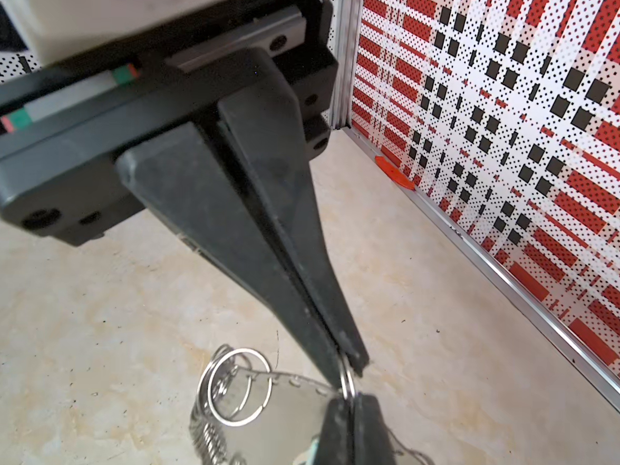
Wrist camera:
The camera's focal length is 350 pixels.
Next, the distance between the surface at (138, 63) and the surface at (474, 351). Reply in plain English. -> The Euclidean distance from the surface at (138, 63) to the surface at (474, 351) measures 47.6 cm.
How much distance separates the camera from the surface at (138, 63)? Reply in plain English. -> Seen from the camera, the surface at (138, 63) lies at a depth of 9.3 cm.
What's nearer the camera in this picture, the surface at (456, 26) or the surface at (194, 66)? Reply in plain English. -> In the depth comparison of the surface at (456, 26) and the surface at (194, 66), the closer one is the surface at (194, 66).
How distant is the surface at (456, 26) from the surface at (194, 66)? Reply in plain English. -> The vector from the surface at (194, 66) to the surface at (456, 26) has a length of 54.9 cm.
How far is it from the surface at (171, 146) over to the surface at (528, 194)? Reply in plain English. -> A string stretched from the surface at (171, 146) to the surface at (528, 194) would measure 54.8 cm.
Is the camera closer to the surface at (83, 441) than to the surface at (528, 194)? (yes/no) -> Yes
